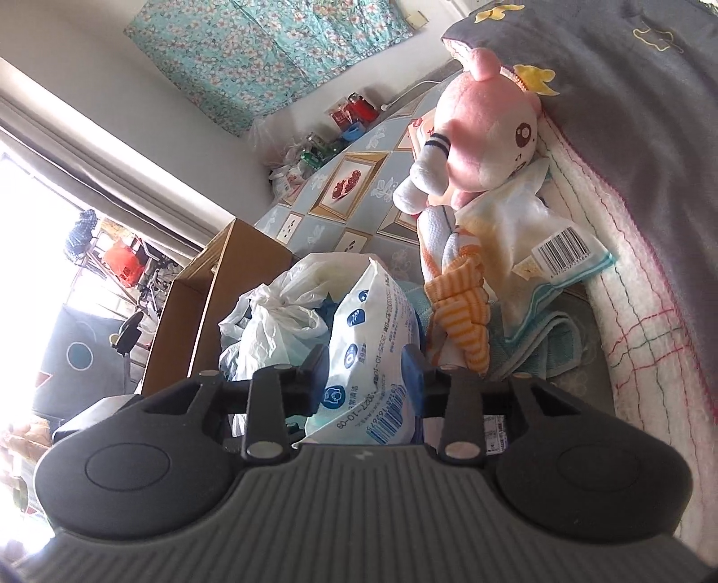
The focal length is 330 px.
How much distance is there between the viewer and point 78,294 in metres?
1.975

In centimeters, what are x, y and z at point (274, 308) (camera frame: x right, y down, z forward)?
(-8.8, 3.4, 32.6)

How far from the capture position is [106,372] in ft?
6.327

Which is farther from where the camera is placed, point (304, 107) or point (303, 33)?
point (304, 107)

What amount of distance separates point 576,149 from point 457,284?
0.445ft

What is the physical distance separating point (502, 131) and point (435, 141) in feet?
0.154

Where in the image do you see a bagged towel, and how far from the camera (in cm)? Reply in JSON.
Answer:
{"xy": [530, 242], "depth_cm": 19.4}

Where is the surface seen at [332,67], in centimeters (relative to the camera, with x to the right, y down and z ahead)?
(-16.6, -112.1, 157.1)

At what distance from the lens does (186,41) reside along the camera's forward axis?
1348 mm

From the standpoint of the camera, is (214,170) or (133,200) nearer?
(133,200)

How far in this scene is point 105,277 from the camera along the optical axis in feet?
7.164

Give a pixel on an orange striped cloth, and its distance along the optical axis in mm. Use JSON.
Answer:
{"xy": [462, 314], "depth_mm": 212}

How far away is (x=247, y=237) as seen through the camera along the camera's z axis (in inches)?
19.69

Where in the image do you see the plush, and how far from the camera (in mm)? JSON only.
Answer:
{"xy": [489, 135], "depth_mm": 198}

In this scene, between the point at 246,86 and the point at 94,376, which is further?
the point at 94,376

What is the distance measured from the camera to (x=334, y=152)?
1874 mm

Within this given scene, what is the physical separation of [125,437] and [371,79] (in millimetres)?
1952

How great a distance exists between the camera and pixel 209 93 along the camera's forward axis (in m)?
1.643

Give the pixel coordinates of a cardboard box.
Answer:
(211, 287)

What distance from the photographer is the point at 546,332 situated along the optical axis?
0.205 metres

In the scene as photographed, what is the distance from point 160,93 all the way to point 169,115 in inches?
7.27

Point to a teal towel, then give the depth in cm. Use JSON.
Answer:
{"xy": [543, 337], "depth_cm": 20.5}
